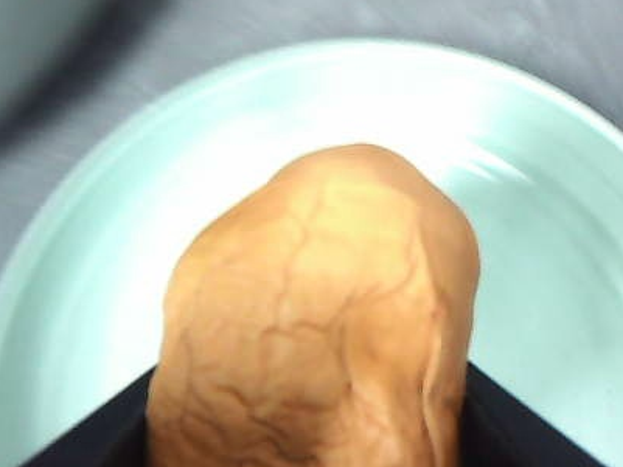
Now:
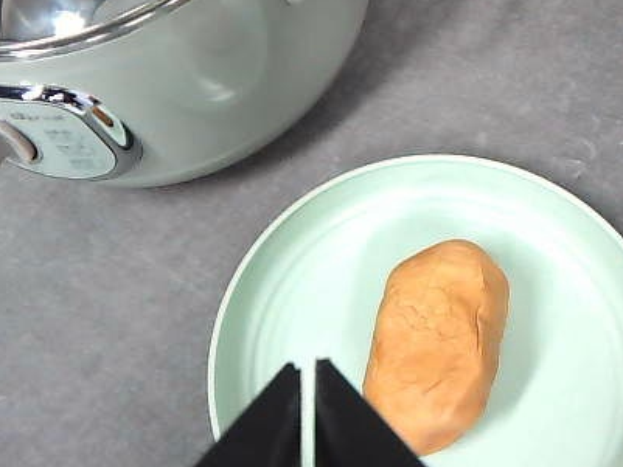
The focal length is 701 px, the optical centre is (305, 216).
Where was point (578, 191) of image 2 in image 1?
[529, 66]
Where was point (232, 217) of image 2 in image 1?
[4, 214]
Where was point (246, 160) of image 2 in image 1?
[13, 119]
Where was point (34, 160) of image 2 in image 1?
out of view
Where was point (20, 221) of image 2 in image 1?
out of view
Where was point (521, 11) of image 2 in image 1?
out of view
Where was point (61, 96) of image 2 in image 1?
out of view
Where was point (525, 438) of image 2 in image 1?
out of view
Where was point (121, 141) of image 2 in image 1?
out of view
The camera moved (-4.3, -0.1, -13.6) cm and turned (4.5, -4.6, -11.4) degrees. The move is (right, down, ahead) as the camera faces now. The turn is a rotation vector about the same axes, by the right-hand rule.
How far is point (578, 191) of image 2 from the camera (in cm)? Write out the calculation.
Match in image 1: (529, 66)
Lens distortion: small
Without the rotation = (529, 66) rotated by (-4.5, 4.6, 11.4) degrees = (610, 172)
Disparity in x = 610 - 578 = 32 px
Pixels from centre = 610 - 305 = 305 px
Depth = (focal length * move right - pixels from centre * move ahead) / disparity = (701 * (-4.3) - 305 * (-13.6)) / 32 = (-3014.3 - (-4148)) / 32 = 1133.7 / 32 = 35.4 cm
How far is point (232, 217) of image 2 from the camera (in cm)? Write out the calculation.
Match in image 1: (4, 214)
Lens distortion: small
Without the rotation = (4, 214) rotated by (-4.5, 4.6, 11.4) degrees = (69, 216)
Disparity in x = 69 - 232 = -163 px
Pixels from centre = 69 - 305 = -236 px
Depth = (focal length * move right - pixels from centre * move ahead) / disparity = (701 * (-4.3) - (-236) * (-13.6)) / (-163) = (-3014.3 - 3209.6) / (-163) = -6223.9 / (-163) = 38.2 cm
